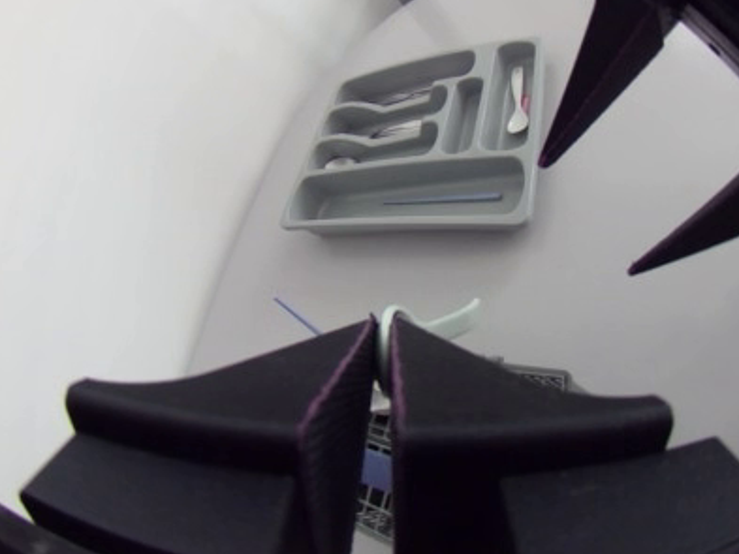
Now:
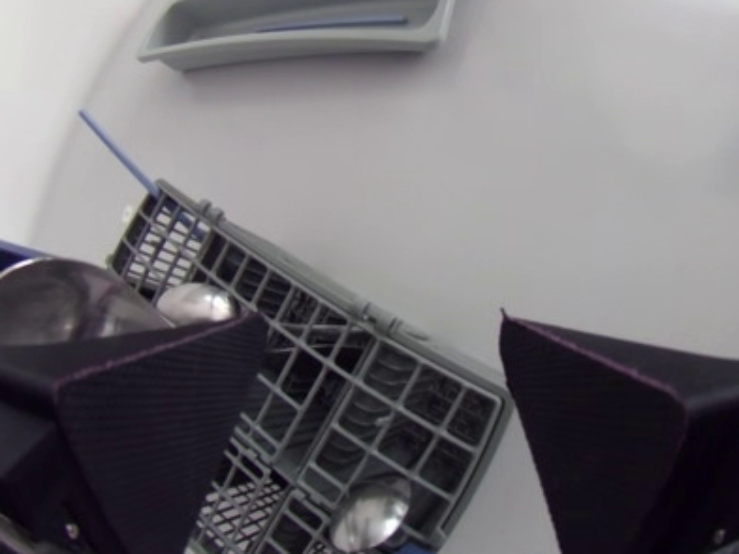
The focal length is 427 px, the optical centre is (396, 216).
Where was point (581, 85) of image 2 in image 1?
[635, 242]
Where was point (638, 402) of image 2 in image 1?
on the gripper
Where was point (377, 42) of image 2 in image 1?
[480, 226]
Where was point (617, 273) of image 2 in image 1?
[661, 387]
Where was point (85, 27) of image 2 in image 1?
[220, 185]
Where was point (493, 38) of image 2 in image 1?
[568, 208]
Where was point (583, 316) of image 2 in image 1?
hidden
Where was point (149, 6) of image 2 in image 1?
[276, 167]
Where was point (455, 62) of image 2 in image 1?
[542, 235]
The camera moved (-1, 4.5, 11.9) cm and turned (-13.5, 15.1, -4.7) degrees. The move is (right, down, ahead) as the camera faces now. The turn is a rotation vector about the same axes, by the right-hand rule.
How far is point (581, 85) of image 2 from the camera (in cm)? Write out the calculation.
In image 1: (635, 242)
Lens distortion: too large to triangulate
Depth by eye ≈ 27.9 cm
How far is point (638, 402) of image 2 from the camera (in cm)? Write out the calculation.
In image 1: it moves with the camera, so can't triangulate
Depth by eye ≈ 4.8 cm
